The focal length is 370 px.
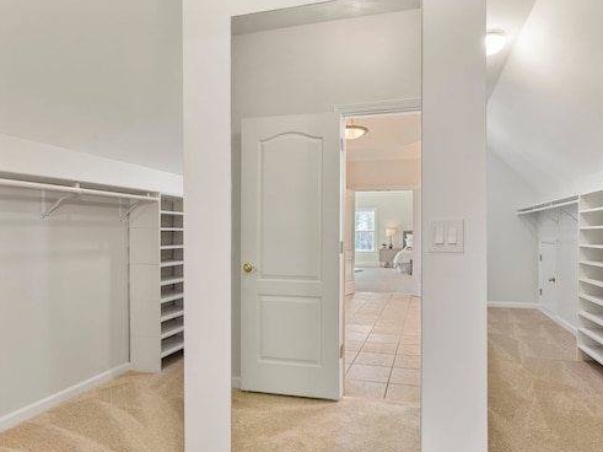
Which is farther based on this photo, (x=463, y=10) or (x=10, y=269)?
(x=10, y=269)

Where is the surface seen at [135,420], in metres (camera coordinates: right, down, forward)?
(-0.98, 1.17, 2.29)

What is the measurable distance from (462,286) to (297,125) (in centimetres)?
89

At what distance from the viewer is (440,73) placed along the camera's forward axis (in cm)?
124

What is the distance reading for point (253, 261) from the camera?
159 centimetres

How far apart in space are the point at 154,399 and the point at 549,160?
4.15 meters

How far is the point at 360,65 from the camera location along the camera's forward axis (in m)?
1.46

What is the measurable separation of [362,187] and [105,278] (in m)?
1.93

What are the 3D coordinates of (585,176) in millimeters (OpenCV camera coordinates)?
(2732, -481, 3345)

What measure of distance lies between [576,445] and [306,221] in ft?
6.38

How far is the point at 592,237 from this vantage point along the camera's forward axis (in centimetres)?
304

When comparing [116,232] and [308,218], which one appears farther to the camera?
[116,232]

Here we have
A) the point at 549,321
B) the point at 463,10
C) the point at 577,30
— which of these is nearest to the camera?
the point at 463,10

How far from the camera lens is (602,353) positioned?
9.20 ft

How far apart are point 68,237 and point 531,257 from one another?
5.02 m

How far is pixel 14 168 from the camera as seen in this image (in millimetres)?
2196

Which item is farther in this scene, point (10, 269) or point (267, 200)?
point (10, 269)

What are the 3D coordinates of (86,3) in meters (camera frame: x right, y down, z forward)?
(-0.95, -0.99, 1.79)

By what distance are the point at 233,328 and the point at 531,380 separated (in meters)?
2.47

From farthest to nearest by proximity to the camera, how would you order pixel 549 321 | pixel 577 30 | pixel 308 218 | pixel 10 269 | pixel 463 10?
1. pixel 549 321
2. pixel 10 269
3. pixel 577 30
4. pixel 308 218
5. pixel 463 10

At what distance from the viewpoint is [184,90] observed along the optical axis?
1.62 metres

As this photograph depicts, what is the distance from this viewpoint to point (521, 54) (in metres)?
2.57

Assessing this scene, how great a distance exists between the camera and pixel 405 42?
1.36 metres
